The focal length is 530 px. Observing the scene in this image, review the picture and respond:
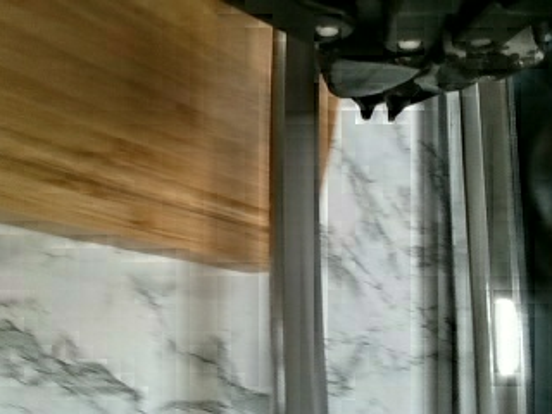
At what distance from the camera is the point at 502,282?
0.301 metres

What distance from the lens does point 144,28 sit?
192 mm

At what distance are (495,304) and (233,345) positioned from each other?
16.0cm

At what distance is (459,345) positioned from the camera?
1.015ft

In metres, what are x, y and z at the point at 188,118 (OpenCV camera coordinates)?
(-0.033, -0.033, 0.200)

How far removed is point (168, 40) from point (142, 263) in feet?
0.274

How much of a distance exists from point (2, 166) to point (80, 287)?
51 mm

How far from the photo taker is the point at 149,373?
0.199m

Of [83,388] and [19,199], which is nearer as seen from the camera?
[19,199]

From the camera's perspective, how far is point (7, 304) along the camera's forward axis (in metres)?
0.170

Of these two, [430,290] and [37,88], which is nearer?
[37,88]

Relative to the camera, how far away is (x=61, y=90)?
16.9 centimetres

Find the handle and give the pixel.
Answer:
(294, 240)

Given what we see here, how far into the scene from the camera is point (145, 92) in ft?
0.619

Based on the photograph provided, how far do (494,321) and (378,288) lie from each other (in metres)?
0.068

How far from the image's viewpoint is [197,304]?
0.709 ft

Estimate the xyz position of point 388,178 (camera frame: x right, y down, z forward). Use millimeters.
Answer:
(67, -17, 315)

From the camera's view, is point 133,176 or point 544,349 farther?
point 544,349
